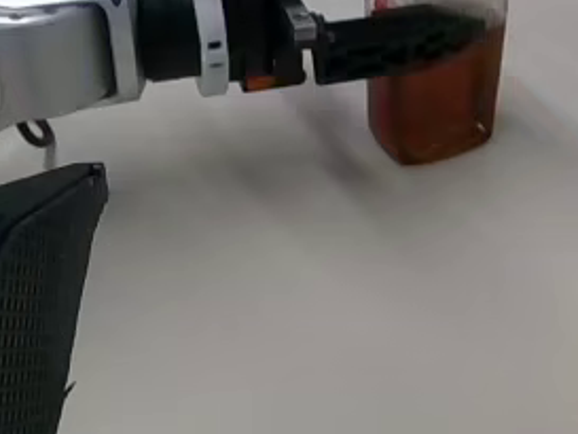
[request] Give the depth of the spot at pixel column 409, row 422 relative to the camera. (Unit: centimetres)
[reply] 29 cm.
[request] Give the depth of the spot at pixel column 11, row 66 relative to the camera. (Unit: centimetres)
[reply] 30 cm.
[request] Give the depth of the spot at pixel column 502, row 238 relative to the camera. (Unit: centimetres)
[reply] 35 cm.
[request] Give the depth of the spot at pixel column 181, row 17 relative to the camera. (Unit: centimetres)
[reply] 31 cm.
